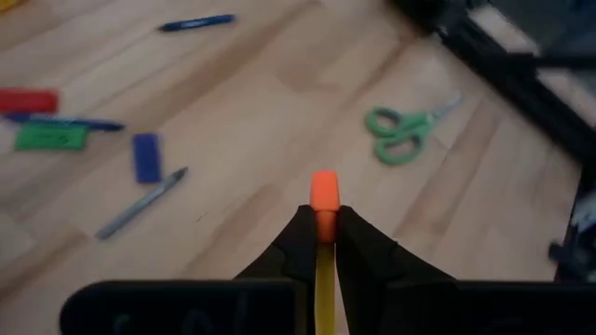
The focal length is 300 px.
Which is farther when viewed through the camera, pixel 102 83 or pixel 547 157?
pixel 547 157

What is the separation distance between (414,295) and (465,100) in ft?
1.540

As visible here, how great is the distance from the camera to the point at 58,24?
293 mm

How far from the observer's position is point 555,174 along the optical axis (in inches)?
17.51

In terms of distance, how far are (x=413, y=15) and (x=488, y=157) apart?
246mm

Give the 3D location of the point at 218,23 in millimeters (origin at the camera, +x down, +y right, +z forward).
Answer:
(-173, -96, 353)

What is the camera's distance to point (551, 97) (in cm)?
48.0

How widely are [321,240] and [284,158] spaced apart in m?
0.223

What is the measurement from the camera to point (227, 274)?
0.259 meters

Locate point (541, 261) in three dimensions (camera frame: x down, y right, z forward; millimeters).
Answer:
(115, 305, 375)

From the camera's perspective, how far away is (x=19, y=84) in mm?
262

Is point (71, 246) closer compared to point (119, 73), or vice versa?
point (71, 246)

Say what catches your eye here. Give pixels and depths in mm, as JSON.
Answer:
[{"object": "yellow pencil", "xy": [324, 270], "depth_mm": 94}]

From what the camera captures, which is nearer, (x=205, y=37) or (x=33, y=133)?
(x=33, y=133)

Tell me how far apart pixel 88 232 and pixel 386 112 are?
0.333 metres

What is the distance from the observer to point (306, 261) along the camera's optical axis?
6.6 cm

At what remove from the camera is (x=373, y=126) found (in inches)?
14.19

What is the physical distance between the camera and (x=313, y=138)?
1.101 feet
